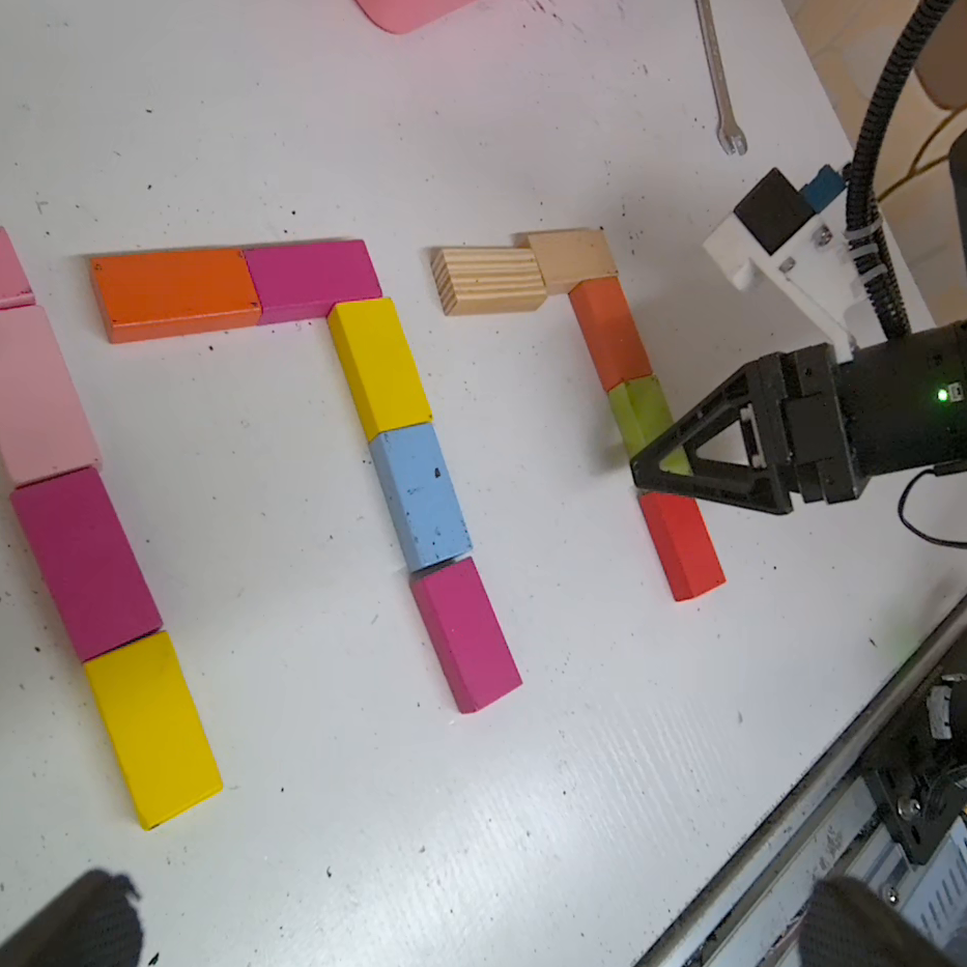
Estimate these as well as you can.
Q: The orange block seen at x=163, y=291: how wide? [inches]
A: 1.3
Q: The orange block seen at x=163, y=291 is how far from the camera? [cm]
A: 28.1
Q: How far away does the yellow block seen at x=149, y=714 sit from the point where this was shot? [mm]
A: 241
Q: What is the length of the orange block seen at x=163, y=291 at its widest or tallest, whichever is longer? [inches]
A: 2.4
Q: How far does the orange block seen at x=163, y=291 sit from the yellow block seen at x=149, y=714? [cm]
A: 15.5
